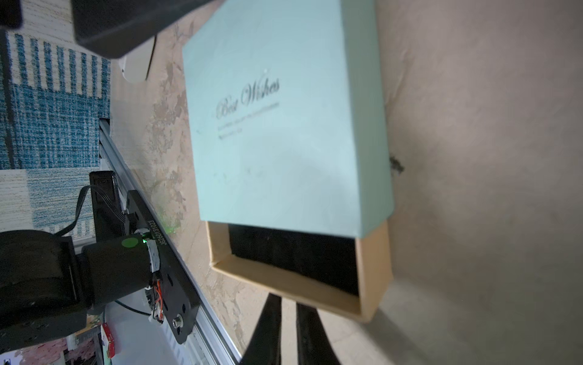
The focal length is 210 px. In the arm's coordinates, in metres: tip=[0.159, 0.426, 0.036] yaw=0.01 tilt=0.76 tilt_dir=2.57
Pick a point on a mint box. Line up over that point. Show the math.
Mint box: pixel (282, 65)
Where the gripper would land: (315, 277)
Offset right in the image: about 0.009 m (as if seen from straight overhead; perspective puts the point's pixel left of the landing spot)
Offset up in the image: about 0.089 m
Image right, in the arm's axes = (cos(yaw), sin(yaw)) = (cos(0.01), sin(0.01)) = (1.000, 0.010)
Image up, in the arm's axes = (-sin(yaw), cos(yaw)) = (-0.010, 1.000)
Move = offset right * image right + offset up * image up = 0.009 * (1.000, 0.010) + 0.089 * (-0.010, 1.000) = (0.008, 0.089) m
Target = tip + move = (0.159, 0.426) + (0.008, 0.089) = (0.167, 0.515) m
Length of the move = sqrt(0.008^2 + 0.089^2) = 0.089 m
Already lined up (within 0.02 m)? 0.089 >= 0.02, so no
